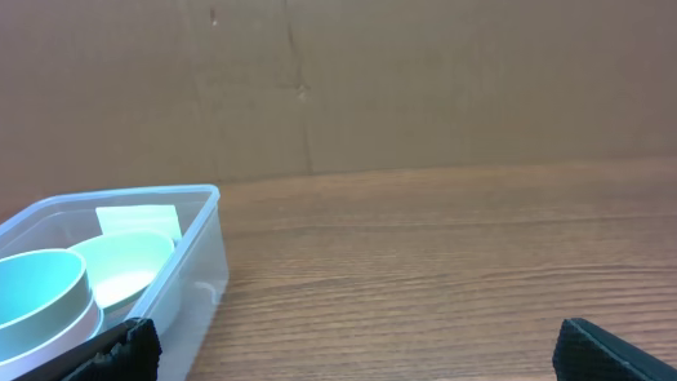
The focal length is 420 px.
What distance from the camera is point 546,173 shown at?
1.834ft

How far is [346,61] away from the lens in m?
0.560

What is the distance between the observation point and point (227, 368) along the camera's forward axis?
327mm

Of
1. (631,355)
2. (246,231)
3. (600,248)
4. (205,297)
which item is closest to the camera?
(631,355)

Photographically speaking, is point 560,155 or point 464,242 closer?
point 464,242

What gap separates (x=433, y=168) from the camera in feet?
2.012

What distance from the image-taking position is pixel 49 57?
23.36 inches

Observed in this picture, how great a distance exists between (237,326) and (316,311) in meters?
0.069

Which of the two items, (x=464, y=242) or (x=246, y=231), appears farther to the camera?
(x=246, y=231)

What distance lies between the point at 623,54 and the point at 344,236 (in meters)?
0.428

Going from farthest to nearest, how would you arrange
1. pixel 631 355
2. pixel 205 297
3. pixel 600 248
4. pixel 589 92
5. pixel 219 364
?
1. pixel 589 92
2. pixel 600 248
3. pixel 205 297
4. pixel 219 364
5. pixel 631 355

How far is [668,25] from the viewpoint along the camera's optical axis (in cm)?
50.4

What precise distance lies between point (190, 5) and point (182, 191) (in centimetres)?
28.6

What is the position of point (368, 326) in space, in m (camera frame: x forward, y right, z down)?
(0.350, 0.025, 0.113)

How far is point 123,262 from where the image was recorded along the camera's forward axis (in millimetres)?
407

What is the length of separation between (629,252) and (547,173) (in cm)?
18.6

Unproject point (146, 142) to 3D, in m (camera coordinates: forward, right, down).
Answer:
(0.639, -0.290, -0.072)

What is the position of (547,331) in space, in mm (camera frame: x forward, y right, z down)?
(321, 163, 110)

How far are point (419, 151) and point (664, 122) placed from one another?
0.336 m

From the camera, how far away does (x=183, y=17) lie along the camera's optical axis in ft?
1.814

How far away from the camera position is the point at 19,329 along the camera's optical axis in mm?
214

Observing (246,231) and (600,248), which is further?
(246,231)

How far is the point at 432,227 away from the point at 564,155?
263 mm
